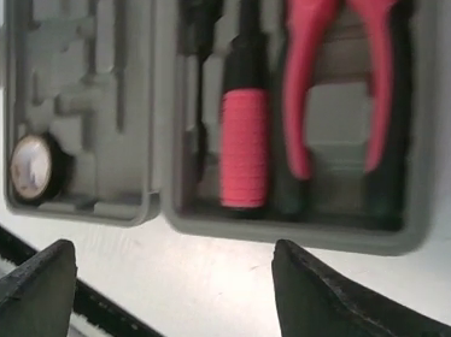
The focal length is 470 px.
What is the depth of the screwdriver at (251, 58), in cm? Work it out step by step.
Actual span ≈ 1.9 cm
Edge pixels: (226, 58), (267, 58)
Span in the image = 267 − 226 = 41 px
Depth = focal length × actual span ÷ span in the image = 470 × 1.9 ÷ 41 = 21.8 cm
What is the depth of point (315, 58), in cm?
20.2
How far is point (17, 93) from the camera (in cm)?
30.8
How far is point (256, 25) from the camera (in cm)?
21.3
